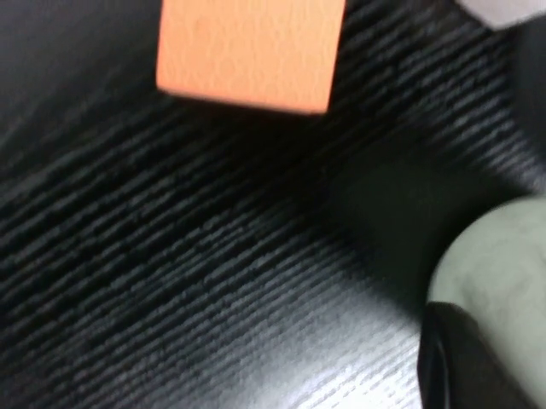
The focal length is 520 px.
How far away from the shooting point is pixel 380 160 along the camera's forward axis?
151mm

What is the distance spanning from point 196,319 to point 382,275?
0.06 m

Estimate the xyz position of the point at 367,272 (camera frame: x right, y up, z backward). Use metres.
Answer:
(0.027, -0.019, -0.155)

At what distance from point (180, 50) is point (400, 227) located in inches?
3.19

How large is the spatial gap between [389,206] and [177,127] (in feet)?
0.21

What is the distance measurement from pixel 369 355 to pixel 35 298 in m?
0.10

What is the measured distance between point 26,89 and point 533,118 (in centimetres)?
14.3

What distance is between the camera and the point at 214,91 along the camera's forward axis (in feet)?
0.39

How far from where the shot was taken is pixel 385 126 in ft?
0.49

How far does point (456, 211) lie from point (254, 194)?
6.1 centimetres

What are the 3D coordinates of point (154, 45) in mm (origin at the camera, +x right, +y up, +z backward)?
(-32, 44, -139)

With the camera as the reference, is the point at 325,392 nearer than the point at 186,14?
No

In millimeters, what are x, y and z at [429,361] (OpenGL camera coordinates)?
(32, -31, -107)

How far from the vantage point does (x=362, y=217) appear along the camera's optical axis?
0.15 m

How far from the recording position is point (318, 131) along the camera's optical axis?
0.482 ft

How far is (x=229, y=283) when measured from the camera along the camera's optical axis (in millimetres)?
150

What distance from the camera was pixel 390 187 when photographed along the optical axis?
15.3cm

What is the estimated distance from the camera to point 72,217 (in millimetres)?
141

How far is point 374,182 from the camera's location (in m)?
0.15
